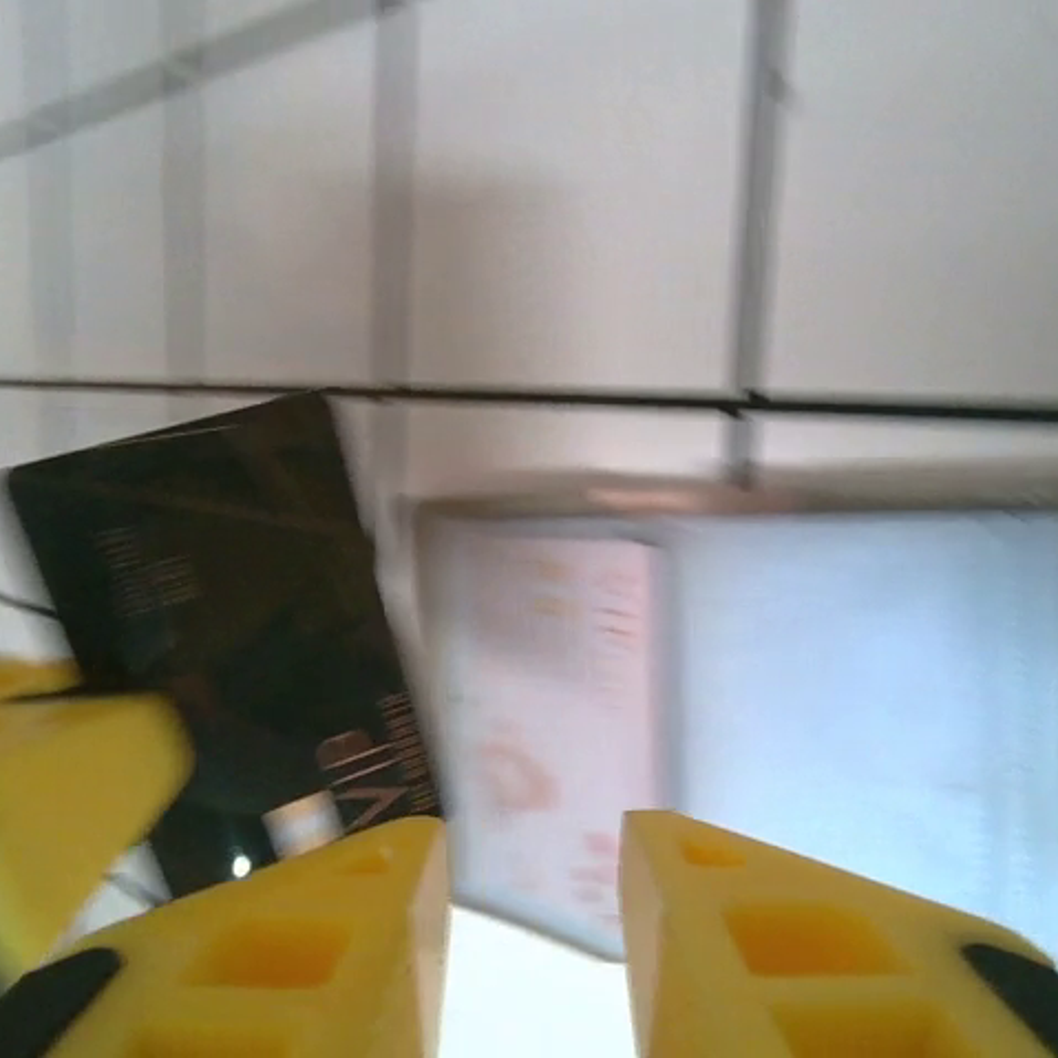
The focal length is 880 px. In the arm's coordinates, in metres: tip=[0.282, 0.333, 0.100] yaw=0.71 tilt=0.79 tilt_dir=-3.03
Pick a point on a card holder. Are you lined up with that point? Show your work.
Card holder: at (871, 683)
Going straight down, the gripper lands at: (824, 709)
Offset right in the picture ≈ 0.007 m
Offset up in the picture ≈ 0.006 m
Picture right, in the arm's axes = (cos(yaw), sin(yaw)) = (cos(0.71), sin(0.71)) = (0.758, 0.652)
Picture up, in the arm's axes = (-sin(yaw), cos(yaw)) = (-0.652, 0.758)
Move = offset right × picture right + offset up × picture up = 0.007 × (0.758, 0.652) + 0.006 × (-0.652, 0.758) = (0.001, 0.009) m
New position = tip + move = (0.282, 0.333) + (0.001, 0.009) = (0.283, 0.342) m
Length of the move = √(0.001² + 0.009²) = 0.009 m
Lined up (within 0.02 m)? 0.009 < 0.02, so yes
